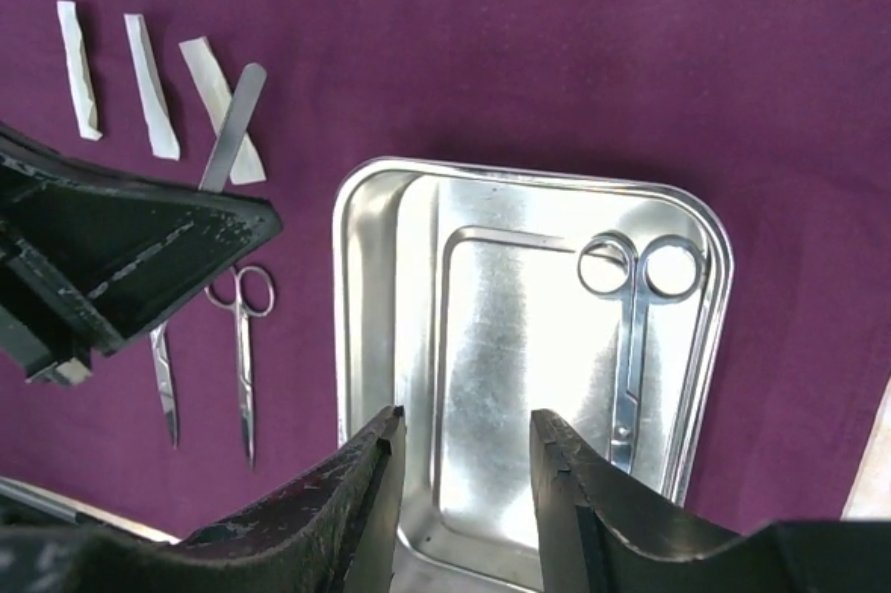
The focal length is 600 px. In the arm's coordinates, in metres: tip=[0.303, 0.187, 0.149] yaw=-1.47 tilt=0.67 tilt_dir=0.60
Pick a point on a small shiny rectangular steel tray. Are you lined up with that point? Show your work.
Small shiny rectangular steel tray: pixel (469, 319)
Where the gripper would land if lowered vertically: (576, 295)
Gap right in the picture ≈ -0.052 m
Gap up in the picture ≈ -0.017 m
Picture right, in the arm's axes = (cos(yaw), sin(yaw)) = (cos(-1.47), sin(-1.47)) = (0.101, -0.995)
Picture up, in the arm's axes = (-sin(yaw), cos(yaw)) = (0.995, 0.101)
Move = gap right × picture right + gap up × picture up = -0.052 × (0.101, -0.995) + (-0.017) × (0.995, 0.101) = (-0.022, 0.050) m
Goal = tip + move = (0.303, 0.187) + (-0.022, 0.050) = (0.281, 0.237) m
Distance to move = √((-0.022)² + 0.050²) = 0.055 m
Lined up (within 0.02 m)? 0.055 ≥ 0.02, so no
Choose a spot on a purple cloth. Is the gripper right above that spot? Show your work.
Purple cloth: pixel (794, 93)
Where the gripper would land if lowered vertically: (576, 295)
Gap right in the picture ≈ 0.077 m
Gap up in the picture ≈ 0.085 m
Picture right, in the arm's axes = (cos(yaw), sin(yaw)) = (cos(-1.47), sin(-1.47)) = (0.101, -0.995)
Picture up, in the arm's axes = (-sin(yaw), cos(yaw)) = (0.995, 0.101)
Move = gap right × picture right + gap up × picture up = 0.077 × (0.101, -0.995) + 0.085 × (0.995, 0.101) = (0.092, -0.068) m
Goal = tip + move = (0.303, 0.187) + (0.092, -0.068) = (0.395, 0.119) m
Distance to move = √(0.092² + (-0.068)²) = 0.114 m
Lined up (within 0.02 m)? 0.114 ≥ 0.02, so no
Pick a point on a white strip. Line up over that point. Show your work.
White strip: pixel (162, 138)
Where the gripper would land if lowered vertically: (576, 295)
Gap right in the picture ≈ -0.230 m
Gap up in the picture ≈ 0.068 m
Picture right, in the arm's axes = (cos(yaw), sin(yaw)) = (cos(-1.47), sin(-1.47)) = (0.101, -0.995)
Picture up, in the arm's axes = (-sin(yaw), cos(yaw)) = (0.995, 0.101)
Move = gap right × picture right + gap up × picture up = -0.230 × (0.101, -0.995) + 0.068 × (0.995, 0.101) = (0.044, 0.236) m
Goal = tip + move = (0.303, 0.187) + (0.044, 0.236) = (0.347, 0.423) m
Distance to move = √(0.044² + 0.236²) = 0.240 m
Lined up before the move (within 0.02 m)? 0.240 ≥ 0.02, so no
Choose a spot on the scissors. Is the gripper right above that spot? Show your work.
Scissors: pixel (236, 304)
Where the gripper would land if lowered vertically: (576, 295)
Gap right in the picture ≈ -0.195 m
Gap up in the picture ≈ -0.023 m
Picture right, in the arm's axes = (cos(yaw), sin(yaw)) = (cos(-1.47), sin(-1.47)) = (0.101, -0.995)
Picture up, in the arm's axes = (-sin(yaw), cos(yaw)) = (0.995, 0.101)
Move = gap right × picture right + gap up × picture up = -0.195 × (0.101, -0.995) + (-0.023) × (0.995, 0.101) = (-0.043, 0.192) m
Goal = tip + move = (0.303, 0.187) + (-0.043, 0.192) = (0.260, 0.379) m
Distance to move = √((-0.043)² + 0.192²) = 0.197 m
Lined up (within 0.02 m)? 0.197 ≥ 0.02, so no
